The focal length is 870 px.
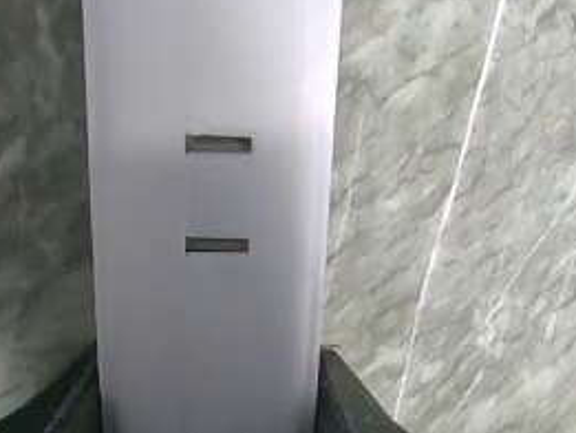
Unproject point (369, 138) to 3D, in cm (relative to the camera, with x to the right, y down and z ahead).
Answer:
(2.1, -2.0, 22.1)

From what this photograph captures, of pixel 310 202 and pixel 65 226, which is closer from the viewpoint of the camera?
pixel 310 202

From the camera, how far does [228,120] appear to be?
10.5 cm

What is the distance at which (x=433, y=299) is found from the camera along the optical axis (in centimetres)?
25.7

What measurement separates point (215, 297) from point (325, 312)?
11.9 centimetres

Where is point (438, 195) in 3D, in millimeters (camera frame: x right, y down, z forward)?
(42, -6, 245)

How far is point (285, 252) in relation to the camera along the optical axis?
0.364 ft

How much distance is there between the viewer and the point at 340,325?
0.768 ft

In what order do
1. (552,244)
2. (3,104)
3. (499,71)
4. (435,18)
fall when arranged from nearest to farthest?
(3,104) → (435,18) → (499,71) → (552,244)

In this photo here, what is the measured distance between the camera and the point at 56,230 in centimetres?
17.2

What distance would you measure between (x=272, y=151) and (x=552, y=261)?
20.8cm

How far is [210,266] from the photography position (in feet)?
0.36

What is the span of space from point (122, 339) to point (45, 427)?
1.7cm

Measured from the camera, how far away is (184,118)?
0.10 m

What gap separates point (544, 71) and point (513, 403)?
0.12 metres

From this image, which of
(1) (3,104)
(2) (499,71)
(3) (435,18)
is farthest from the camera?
(2) (499,71)

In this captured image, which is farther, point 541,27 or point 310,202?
point 541,27

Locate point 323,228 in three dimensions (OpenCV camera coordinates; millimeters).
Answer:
(5, 2, 113)

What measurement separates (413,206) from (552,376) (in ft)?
0.38

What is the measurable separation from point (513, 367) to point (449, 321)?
0.05 m

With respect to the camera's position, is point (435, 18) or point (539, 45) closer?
point (435, 18)

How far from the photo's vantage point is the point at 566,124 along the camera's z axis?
0.902 feet

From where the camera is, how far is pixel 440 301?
0.852ft
